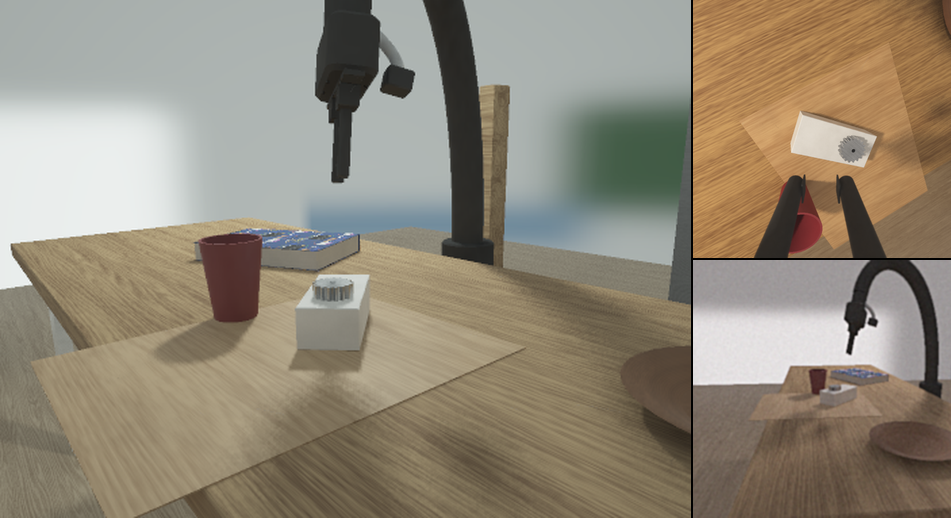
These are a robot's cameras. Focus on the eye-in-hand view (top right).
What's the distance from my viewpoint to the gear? Roughly 22.2 cm.
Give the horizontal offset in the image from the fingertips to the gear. 4.7 cm to the right.
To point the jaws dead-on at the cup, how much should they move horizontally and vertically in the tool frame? 2.6 cm to the left and 13.5 cm down.
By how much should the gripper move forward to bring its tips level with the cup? Roughly 10.6 cm.
